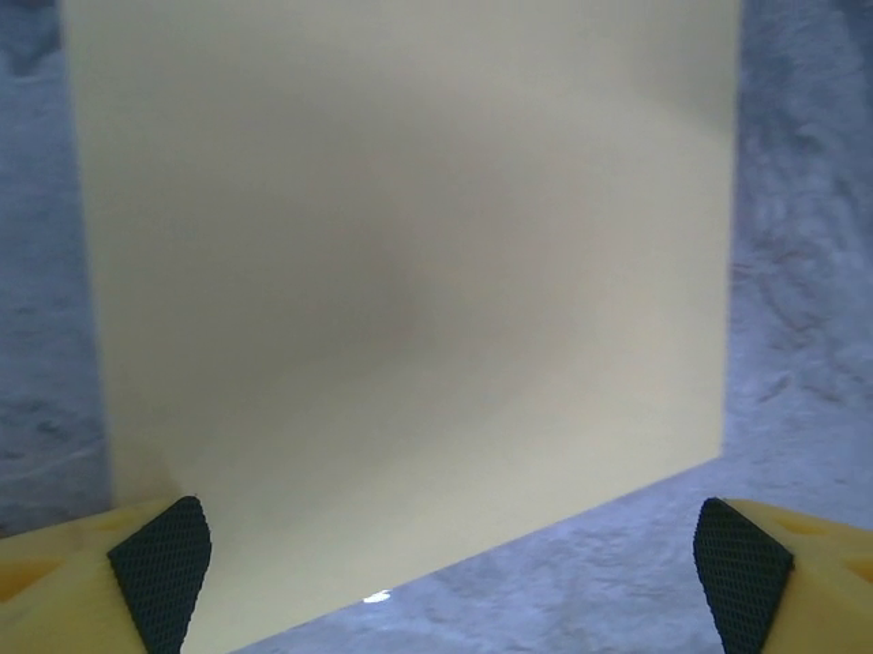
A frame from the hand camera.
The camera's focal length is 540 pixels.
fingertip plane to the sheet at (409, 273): 43mm
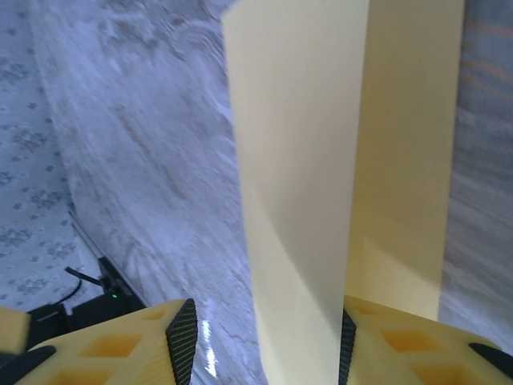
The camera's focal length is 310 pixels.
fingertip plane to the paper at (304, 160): 52mm
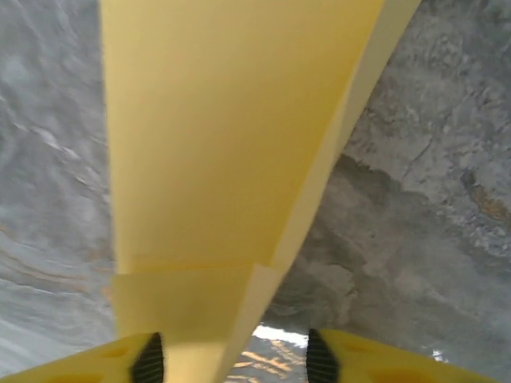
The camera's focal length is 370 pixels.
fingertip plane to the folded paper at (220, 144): 22mm
